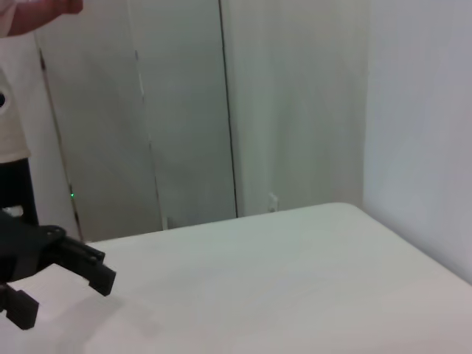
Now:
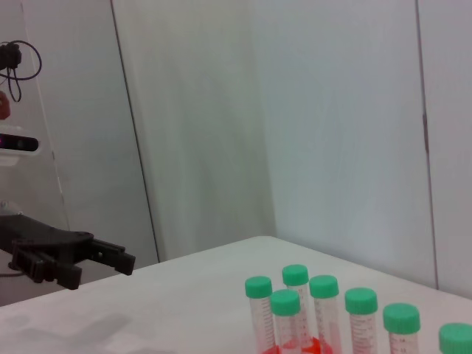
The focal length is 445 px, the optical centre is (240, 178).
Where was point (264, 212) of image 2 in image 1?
[351, 163]
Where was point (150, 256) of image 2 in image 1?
[225, 172]
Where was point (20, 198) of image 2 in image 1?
[102, 93]
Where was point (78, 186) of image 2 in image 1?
[159, 88]
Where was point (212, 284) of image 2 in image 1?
[270, 269]
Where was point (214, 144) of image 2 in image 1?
[305, 66]
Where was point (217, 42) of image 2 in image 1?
out of view
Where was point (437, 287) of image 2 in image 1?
out of view
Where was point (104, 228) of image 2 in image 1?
[181, 135]
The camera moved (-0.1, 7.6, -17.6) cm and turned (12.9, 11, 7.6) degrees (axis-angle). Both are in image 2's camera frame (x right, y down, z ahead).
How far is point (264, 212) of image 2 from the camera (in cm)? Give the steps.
Same point in image 1: (351, 163)
Lens distortion: small
Without the rotation = (351, 163) rotated by (-12.9, -11, -7.6) degrees = (268, 254)
Shift in y = 254 - 212 = 42 px
Pixels from centre = 254 - 178 = 76 px
Depth = (focal length * move down - pixels from centre * move ahead) / shift = (445 * 7.6 - 76 * (-17.6)) / 42 = (3382 - (-1337.6)) / 42 = 4719.6 / 42 = 112.4 cm
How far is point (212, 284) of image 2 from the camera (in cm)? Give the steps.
Same point in image 1: (270, 269)
Lens distortion: small
Without the rotation = (270, 269) rotated by (-12.9, -11, -7.6) degrees = (203, 381)
Shift in y = 381 - 284 = 97 px
Pixels from centre = 381 - 178 = 203 px
Depth = (focal length * move down - pixels from centre * move ahead) / shift = (445 * 7.6 - 203 * (-17.6)) / 97 = (3382 - (-3572.8)) / 97 = 6954.8 / 97 = 71.7 cm
